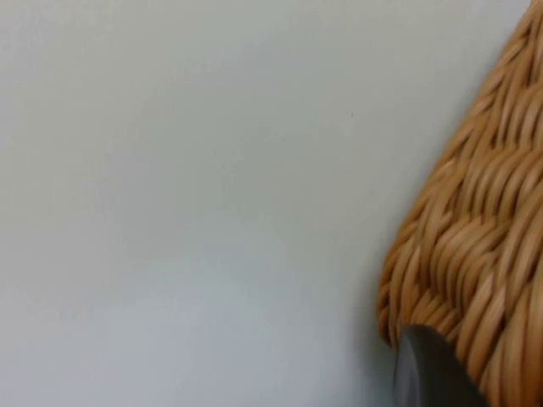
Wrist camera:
Operator: Say which is nearer to the lens: the point at (484, 367) or the point at (458, 220).
Robot: Between the point at (484, 367) and the point at (458, 220), the lens is nearest to the point at (484, 367).
Operator: What's the z-distance of the point at (61, 382) from the camera? I need it in cm.
Robot: From the viewpoint of this photo, the point at (61, 382) is 15.1 cm away.
Operator: How long would a straight line from the basket wall near (475, 246) to the point at (61, 382) be? I need it in cm.
Robot: The distance from the basket wall near (475, 246) to the point at (61, 382) is 12.1 cm.
Operator: Any idea how far the point at (190, 19) is from the point at (114, 250)? I need it in cm.
Robot: From the point at (190, 19) to the point at (114, 250) it is 7.1 cm.
Operator: Judging from the image, how far is the point at (501, 136) from the point at (448, 211)? I need it in cm.
Robot: As the crow flies, the point at (501, 136) to the point at (448, 211) is 2.6 cm.
Operator: Camera-to-basket wall near (475, 246) range? I need it in cm.
Robot: From where the picture was taken, the basket wall near (475, 246) is about 13.6 cm away.
Operator: Please estimate how far the point at (484, 367) lies from the point at (458, 220). I need it in cm.
Robot: Going straight from the point at (484, 367) to the point at (458, 220) covers 4.4 cm.
